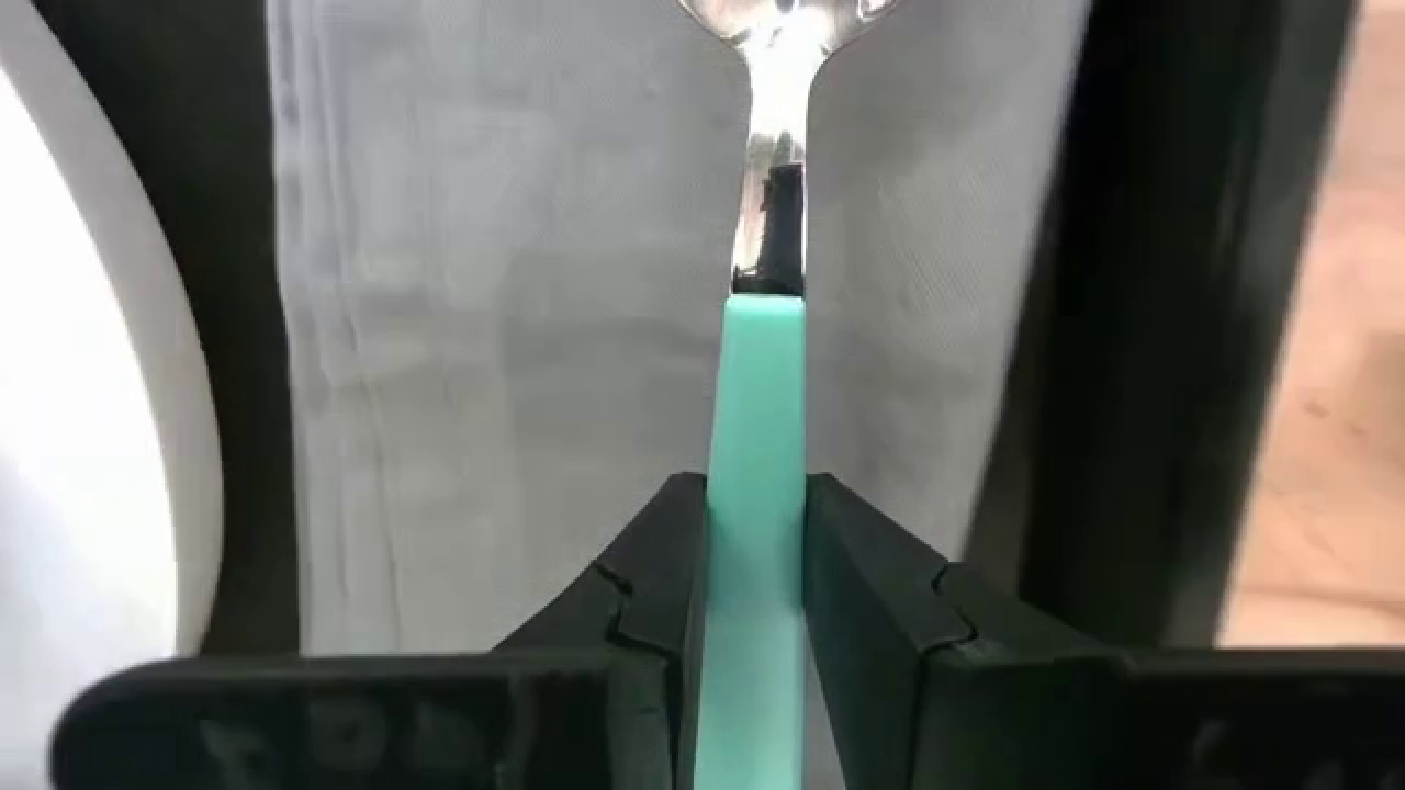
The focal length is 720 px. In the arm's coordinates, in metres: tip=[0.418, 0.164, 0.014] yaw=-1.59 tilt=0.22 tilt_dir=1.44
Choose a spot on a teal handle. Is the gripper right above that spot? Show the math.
Teal handle: at (760, 439)
Going straight down, the gripper lands at: (765, 516)
Error right in the picture ≈ 0.000 m
Error up in the picture ≈ 0.016 m
Picture right, in the arm's axes = (cos(yaw), sin(yaw)) = (cos(-1.59), sin(-1.59)) = (-0.019, -1.000)
Picture up, in the arm's axes = (-sin(yaw), cos(yaw)) = (1.000, -0.019)
Move = error right × picture right + error up × picture up = 0.000 × (-0.019, -1.000) + 0.016 × (1.000, -0.019) = (0.016, 0.000) m
Goal = tip + move = (0.418, 0.164) + (0.016, 0.000) = (0.434, 0.164) m
Length of the move = √(0.016² + 0.000²) = 0.016 m
Lined up (within 0.02 m)? 0.016 < 0.02, so yes
